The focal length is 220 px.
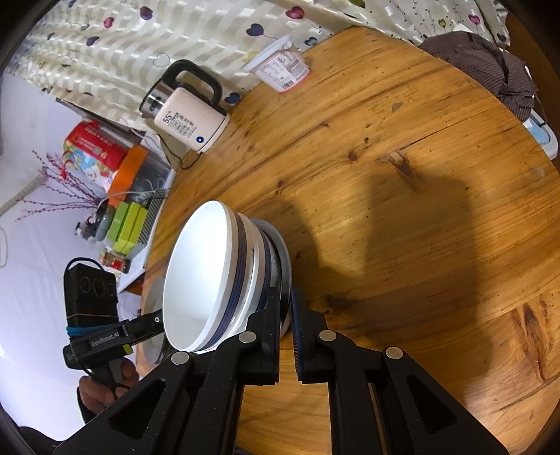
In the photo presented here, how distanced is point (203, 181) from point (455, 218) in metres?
0.441

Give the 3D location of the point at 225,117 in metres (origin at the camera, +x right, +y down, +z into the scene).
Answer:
(-0.147, -0.331, 0.511)

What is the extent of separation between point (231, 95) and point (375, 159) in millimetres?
577

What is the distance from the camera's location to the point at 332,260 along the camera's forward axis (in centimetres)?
16.0

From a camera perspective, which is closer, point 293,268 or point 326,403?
point 326,403

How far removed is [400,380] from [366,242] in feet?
0.358

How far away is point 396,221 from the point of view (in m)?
0.135

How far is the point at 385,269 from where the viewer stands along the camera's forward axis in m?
0.129

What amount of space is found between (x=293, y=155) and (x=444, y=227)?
188 millimetres

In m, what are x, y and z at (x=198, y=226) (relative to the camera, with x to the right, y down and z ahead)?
(-0.066, -0.009, 0.168)

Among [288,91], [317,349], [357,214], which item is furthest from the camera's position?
[288,91]

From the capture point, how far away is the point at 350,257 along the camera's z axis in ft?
0.495

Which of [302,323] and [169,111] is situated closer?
[302,323]

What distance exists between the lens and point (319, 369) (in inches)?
2.50

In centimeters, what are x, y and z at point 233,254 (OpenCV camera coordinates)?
(-2.4, 0.8, 11.2)

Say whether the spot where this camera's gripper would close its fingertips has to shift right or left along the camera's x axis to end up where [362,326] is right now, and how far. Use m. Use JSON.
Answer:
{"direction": "right", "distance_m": 0.053}

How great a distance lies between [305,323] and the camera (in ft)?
0.281

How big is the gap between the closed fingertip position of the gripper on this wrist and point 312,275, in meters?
0.046

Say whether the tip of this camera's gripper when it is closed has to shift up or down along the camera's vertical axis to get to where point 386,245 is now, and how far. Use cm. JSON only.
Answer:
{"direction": "up", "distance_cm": 3.2}

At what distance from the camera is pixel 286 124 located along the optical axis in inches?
11.52

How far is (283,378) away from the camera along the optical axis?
146 millimetres

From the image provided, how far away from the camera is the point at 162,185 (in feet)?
2.617

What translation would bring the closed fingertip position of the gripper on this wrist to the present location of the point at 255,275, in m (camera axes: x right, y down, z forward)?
(-0.015, -0.015, -0.010)

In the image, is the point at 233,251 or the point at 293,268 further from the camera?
the point at 293,268

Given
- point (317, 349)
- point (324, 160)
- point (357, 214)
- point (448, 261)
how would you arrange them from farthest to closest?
point (324, 160) > point (357, 214) > point (448, 261) > point (317, 349)

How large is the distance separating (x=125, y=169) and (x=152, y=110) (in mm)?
361

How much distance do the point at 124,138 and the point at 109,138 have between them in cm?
7.7
